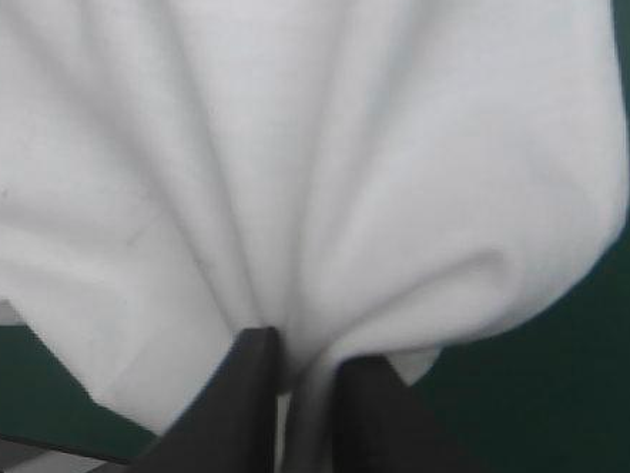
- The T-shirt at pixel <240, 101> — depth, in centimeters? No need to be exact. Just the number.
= 13
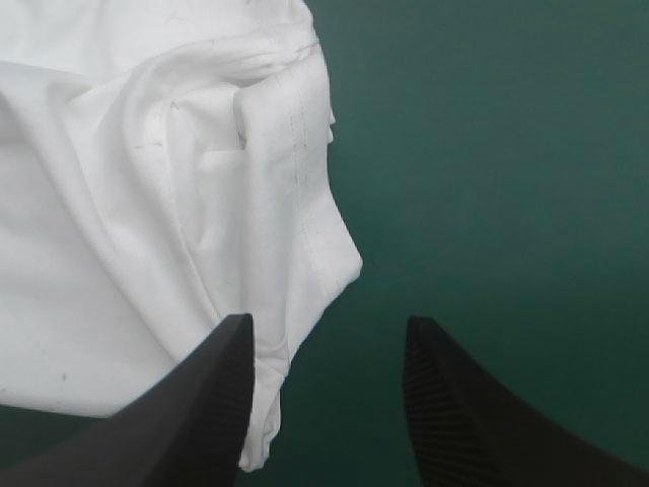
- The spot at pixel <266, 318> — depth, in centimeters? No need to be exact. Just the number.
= 22
